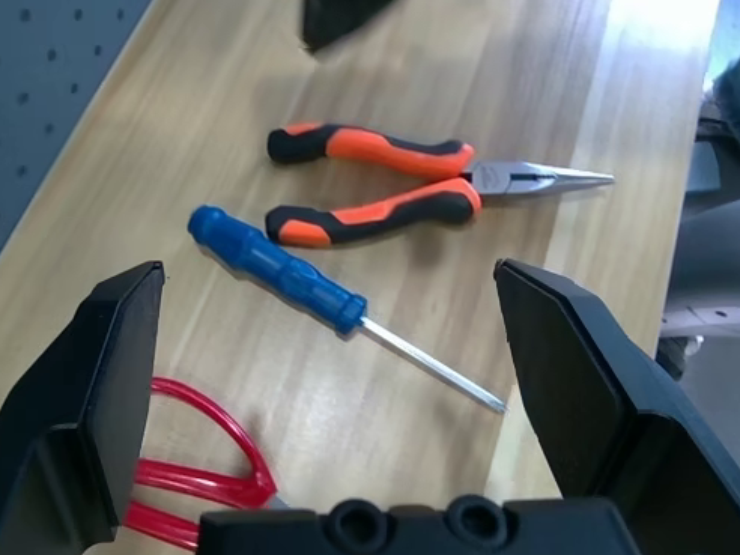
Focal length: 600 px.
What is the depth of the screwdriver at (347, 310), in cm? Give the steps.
Physical size ≈ 16.0 cm
Edges: (192, 218), (504, 404)
Size in the image = √((504 − 192)² + (404 − 218)²) = 363 px
Distance = focal length × physical size / size in the image = 600 × 16.0 / 363 = 26.4 cm
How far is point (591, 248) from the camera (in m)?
0.277
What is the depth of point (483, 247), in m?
0.278
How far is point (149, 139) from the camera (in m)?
0.303
